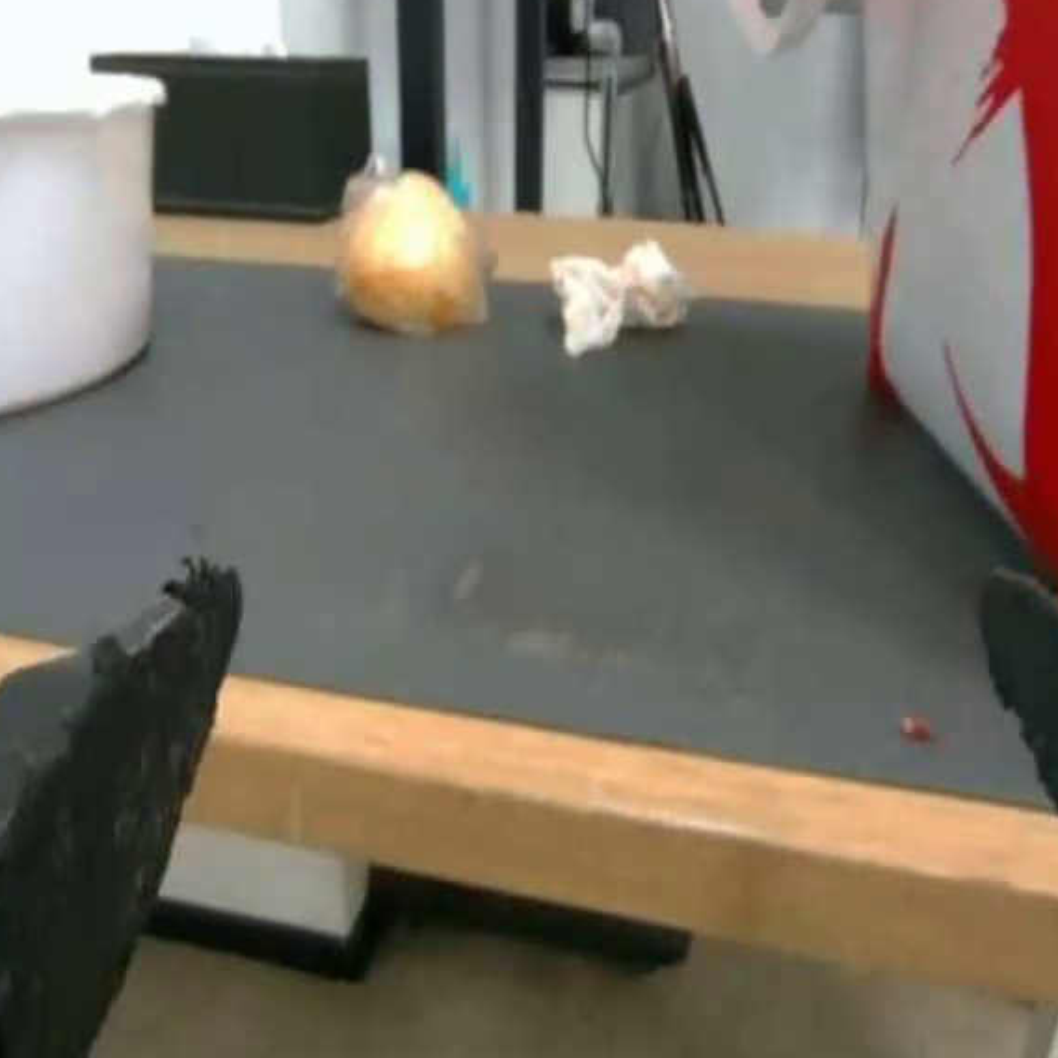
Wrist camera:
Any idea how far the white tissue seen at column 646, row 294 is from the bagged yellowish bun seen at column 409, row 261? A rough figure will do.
roughly 127 mm
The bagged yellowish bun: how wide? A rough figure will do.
roughly 74 mm
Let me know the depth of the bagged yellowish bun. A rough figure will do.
roughly 472 mm
